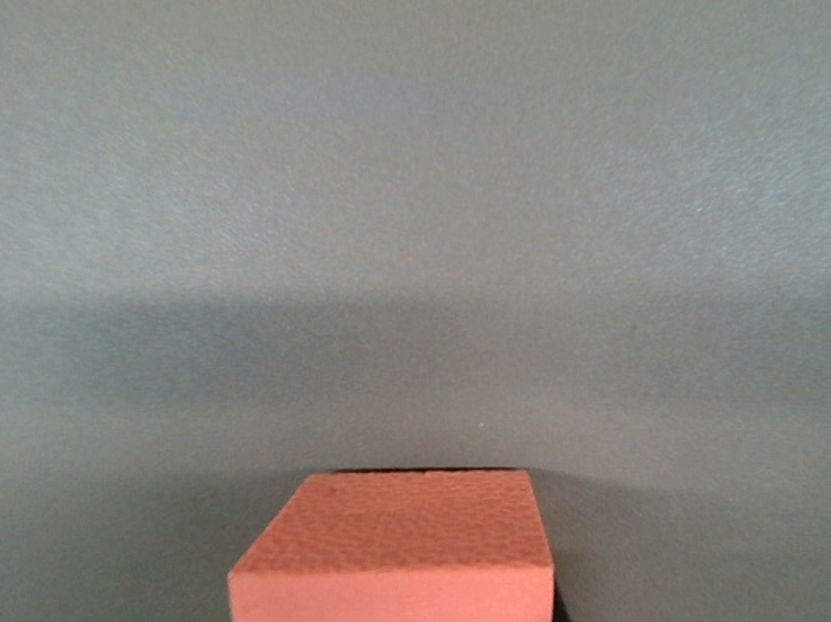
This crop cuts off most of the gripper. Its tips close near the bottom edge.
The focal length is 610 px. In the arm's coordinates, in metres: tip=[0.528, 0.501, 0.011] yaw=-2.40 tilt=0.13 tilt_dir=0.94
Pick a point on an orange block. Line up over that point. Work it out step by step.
Orange block: pixel (391, 599)
Going straight down, the gripper lands at: (412, 599)
Error right in the picture ≈ 0.005 m, after correcting for the viewing angle (in raw pixels, the point is left of the landing spot)
Error up in the picture ≈ 0.024 m
Picture right, in the arm's axes = (cos(yaw), sin(yaw)) = (cos(-2.40), sin(-2.40)) = (-0.737, -0.675)
Picture up, in the arm's axes = (-sin(yaw), cos(yaw)) = (0.675, -0.737)
Move = error right × picture right + error up × picture up = 0.005 × (-0.737, -0.675) + 0.024 × (0.675, -0.737) = (0.013, -0.021) m
New position = tip + move = (0.528, 0.501) + (0.013, -0.021) = (0.541, 0.480) m
Length of the move = √(0.013² + (-0.021)²) = 0.025 m
Lined up before the move (within 0.02 m)? 0.025 ≥ 0.02, so no
